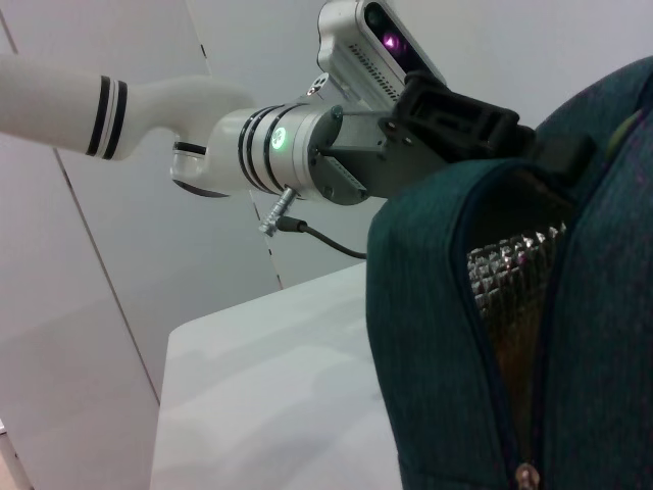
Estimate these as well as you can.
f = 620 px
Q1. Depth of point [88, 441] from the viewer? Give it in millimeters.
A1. Its depth is about 1515 mm.

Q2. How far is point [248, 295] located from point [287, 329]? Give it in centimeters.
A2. The distance is about 98.7 cm.

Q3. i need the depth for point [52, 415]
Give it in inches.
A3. Somewhere near 58.4 in.

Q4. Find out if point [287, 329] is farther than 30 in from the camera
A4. No

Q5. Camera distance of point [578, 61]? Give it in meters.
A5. Roughly 0.748 m.

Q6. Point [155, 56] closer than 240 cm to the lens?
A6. Yes

